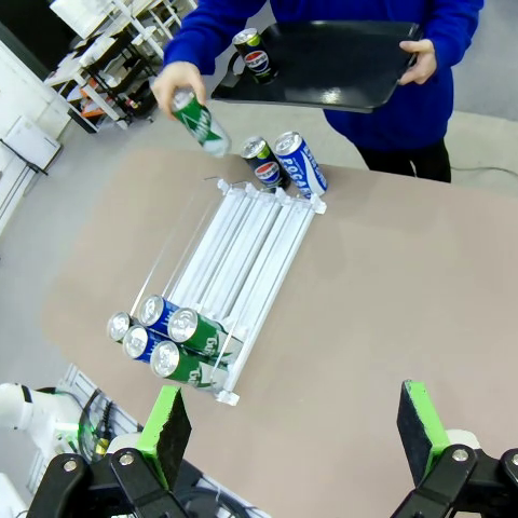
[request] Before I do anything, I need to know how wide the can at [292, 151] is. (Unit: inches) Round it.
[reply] Probably around 2 in.
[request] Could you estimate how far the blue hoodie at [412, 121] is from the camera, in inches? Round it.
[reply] Approximately 34 in.
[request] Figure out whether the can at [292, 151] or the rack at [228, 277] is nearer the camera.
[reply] The can is in front.
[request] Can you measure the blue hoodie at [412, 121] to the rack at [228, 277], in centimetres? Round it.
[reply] It comes to 55 cm.
